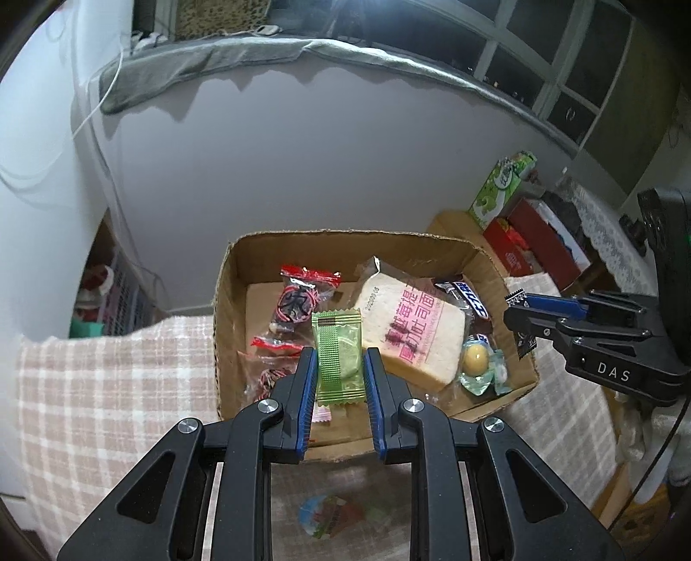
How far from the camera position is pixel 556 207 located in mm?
744

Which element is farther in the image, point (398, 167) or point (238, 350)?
point (398, 167)

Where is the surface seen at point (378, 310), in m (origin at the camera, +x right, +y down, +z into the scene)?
(0.031, 0.019, 0.214)

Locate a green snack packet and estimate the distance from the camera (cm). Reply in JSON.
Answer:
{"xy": [338, 353], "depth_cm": 12.5}

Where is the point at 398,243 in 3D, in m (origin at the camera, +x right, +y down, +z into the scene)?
(0.056, -0.042, 0.251)

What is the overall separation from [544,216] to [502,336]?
2.477 feet

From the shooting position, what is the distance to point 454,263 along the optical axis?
0.284 meters

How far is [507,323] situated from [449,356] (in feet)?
0.203

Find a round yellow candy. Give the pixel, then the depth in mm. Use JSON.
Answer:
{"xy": [475, 354], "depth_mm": 211}

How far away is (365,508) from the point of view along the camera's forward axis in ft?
0.518

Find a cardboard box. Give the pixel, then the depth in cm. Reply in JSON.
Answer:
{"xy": [225, 302], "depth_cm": 18.6}

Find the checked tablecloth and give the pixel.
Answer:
(108, 380)

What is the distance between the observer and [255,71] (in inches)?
13.72

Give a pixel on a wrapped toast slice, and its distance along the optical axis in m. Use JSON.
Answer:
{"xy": [414, 327], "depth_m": 0.212}

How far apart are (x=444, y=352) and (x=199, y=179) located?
0.581 meters

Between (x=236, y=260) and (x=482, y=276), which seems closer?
(x=236, y=260)

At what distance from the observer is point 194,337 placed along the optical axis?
0.696ft

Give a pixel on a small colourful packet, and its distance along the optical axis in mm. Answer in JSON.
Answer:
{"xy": [332, 515], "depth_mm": 138}

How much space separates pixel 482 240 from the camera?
2.607 feet

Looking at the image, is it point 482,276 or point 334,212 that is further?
point 334,212

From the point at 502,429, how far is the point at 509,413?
9.13 inches

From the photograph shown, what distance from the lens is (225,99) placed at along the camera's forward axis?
375 millimetres

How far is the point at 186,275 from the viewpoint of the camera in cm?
73.8
